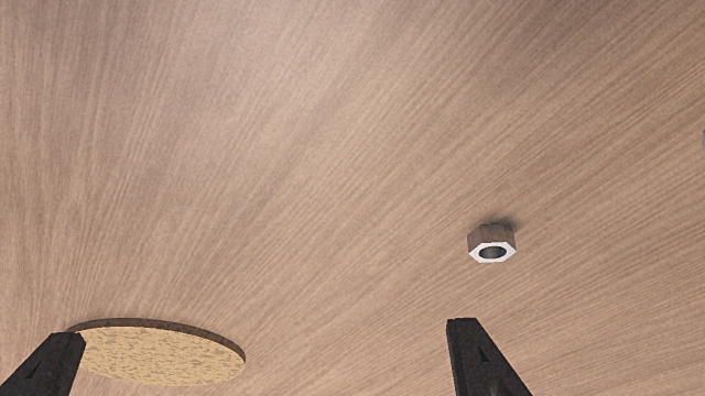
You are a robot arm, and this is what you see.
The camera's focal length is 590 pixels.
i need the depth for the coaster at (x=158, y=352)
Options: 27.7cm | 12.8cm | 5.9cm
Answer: 27.7cm
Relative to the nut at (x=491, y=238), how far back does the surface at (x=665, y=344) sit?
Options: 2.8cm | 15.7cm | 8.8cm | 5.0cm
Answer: 8.8cm
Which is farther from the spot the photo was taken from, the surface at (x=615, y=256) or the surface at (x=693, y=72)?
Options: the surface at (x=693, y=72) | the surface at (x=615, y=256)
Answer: the surface at (x=615, y=256)
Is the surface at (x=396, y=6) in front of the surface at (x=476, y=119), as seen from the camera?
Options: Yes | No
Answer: Yes
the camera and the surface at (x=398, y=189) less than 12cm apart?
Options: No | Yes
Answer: No
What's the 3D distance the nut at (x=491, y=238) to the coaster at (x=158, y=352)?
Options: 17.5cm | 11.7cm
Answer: 17.5cm
